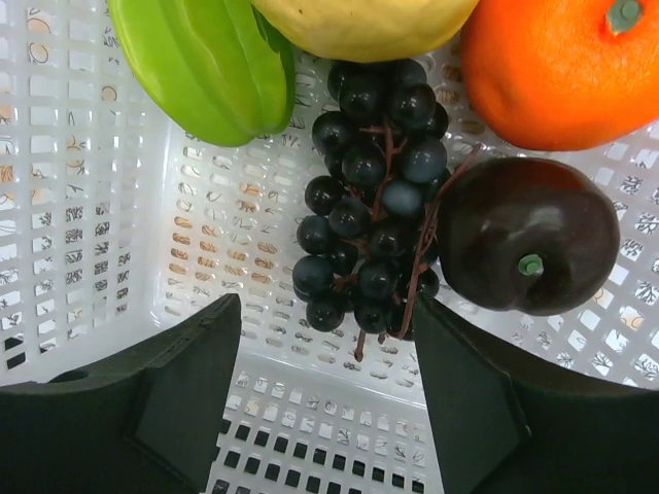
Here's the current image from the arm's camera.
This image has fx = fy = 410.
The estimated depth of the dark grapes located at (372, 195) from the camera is 6.6in.
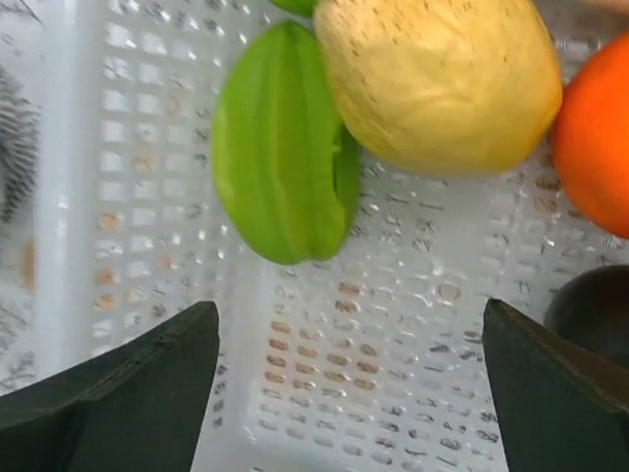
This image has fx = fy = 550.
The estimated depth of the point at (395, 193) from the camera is 9.8in.
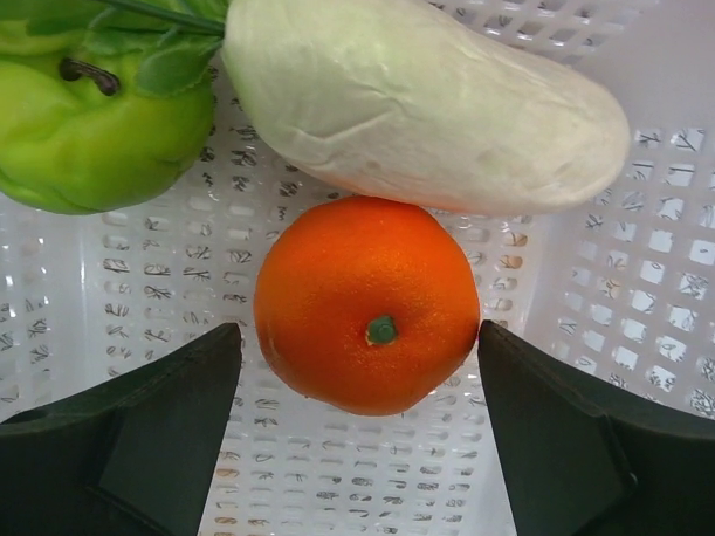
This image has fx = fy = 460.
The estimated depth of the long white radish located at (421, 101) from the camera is 4.1in.
